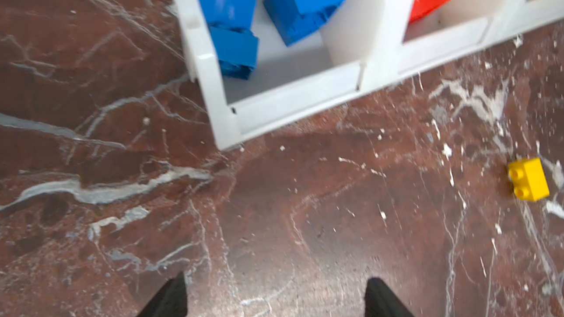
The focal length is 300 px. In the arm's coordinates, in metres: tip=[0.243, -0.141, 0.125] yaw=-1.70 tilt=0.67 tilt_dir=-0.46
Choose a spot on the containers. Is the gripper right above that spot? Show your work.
Containers: at (293, 102)
Where the gripper would land: (229, 232)
Error right in the picture ≈ 0.035 m
Error up in the picture ≈ 0.080 m
Picture right, in the arm's axes = (cos(yaw), sin(yaw)) = (cos(-1.70), sin(-1.70)) = (-0.129, -0.992)
Picture up, in the arm's axes = (-sin(yaw), cos(yaw)) = (0.992, -0.129)
Move = error right · picture right + error up · picture up = 0.035 · (-0.129, -0.992) + 0.080 · (0.992, -0.129) = (0.075, -0.045) m
Target = tip + move = (0.243, -0.141) + (0.075, -0.045) = (0.318, -0.186) m
Length of the move = √(0.075² + (-0.045)²) = 0.087 m
Lined up (within 0.02 m)? 0.087 ≥ 0.02, so no
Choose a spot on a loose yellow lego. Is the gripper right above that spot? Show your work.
Loose yellow lego: at (528, 179)
Where the gripper would land: (229, 232)
Error right in the picture ≈ 0.260 m
Error up in the picture ≈ 0.033 m
Picture right, in the arm's axes = (cos(yaw), sin(yaw)) = (cos(-1.70), sin(-1.70)) = (-0.129, -0.992)
Picture up, in the arm's axes = (-sin(yaw), cos(yaw)) = (0.992, -0.129)
Move = error right · picture right + error up · picture up = 0.260 · (-0.129, -0.992) + 0.033 · (0.992, -0.129) = (-0.001, -0.262) m
Target = tip + move = (0.243, -0.141) + (-0.001, -0.262) = (0.242, -0.403) m
Length of the move = √((-0.001)² + (-0.262)²) = 0.262 m
Lined up (within 0.02 m)? 0.262 ≥ 0.02, so no
